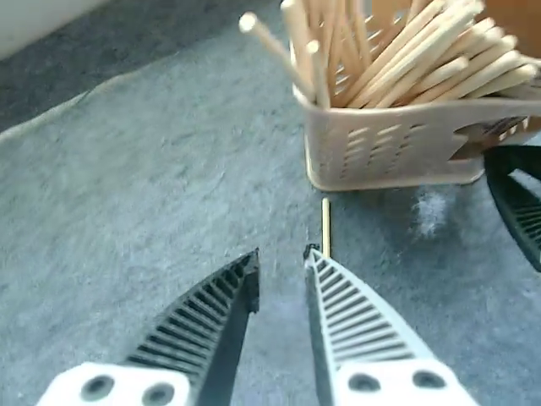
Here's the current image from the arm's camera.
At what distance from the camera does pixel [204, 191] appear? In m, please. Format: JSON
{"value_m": 0.341}
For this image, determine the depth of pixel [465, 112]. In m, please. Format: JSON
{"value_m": 0.171}
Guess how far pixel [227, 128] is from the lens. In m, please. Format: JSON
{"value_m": 0.352}
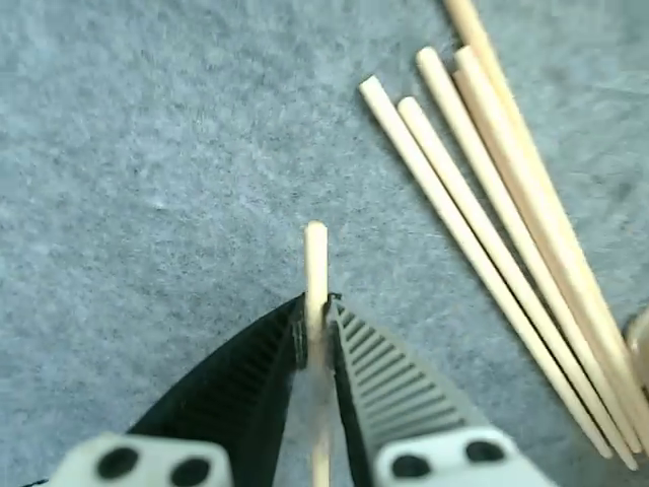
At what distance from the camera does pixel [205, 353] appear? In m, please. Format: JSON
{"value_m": 0.187}
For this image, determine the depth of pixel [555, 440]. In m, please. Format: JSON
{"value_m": 0.202}
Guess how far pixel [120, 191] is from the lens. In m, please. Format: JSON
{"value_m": 0.157}
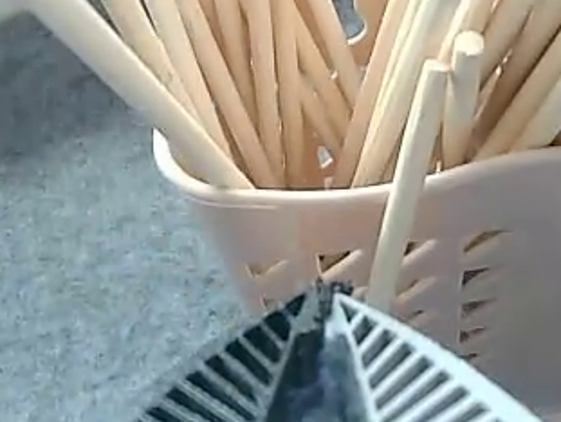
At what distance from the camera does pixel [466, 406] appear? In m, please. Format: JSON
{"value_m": 0.100}
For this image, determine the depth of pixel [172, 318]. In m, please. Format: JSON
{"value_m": 0.321}
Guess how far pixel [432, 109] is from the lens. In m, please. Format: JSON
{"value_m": 0.129}
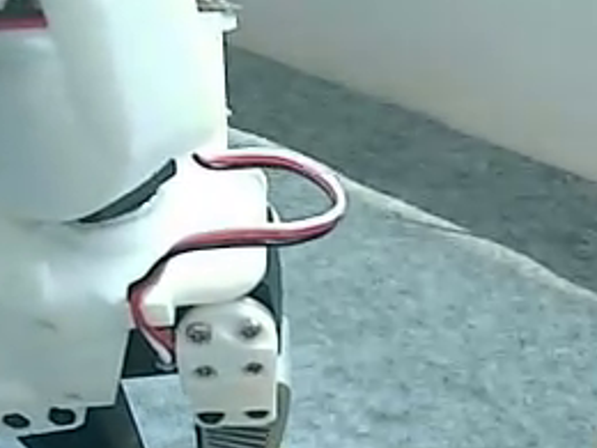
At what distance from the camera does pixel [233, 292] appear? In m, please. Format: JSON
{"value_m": 0.212}
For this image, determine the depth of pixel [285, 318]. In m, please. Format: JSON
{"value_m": 0.384}
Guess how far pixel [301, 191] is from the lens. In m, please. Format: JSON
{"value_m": 0.473}
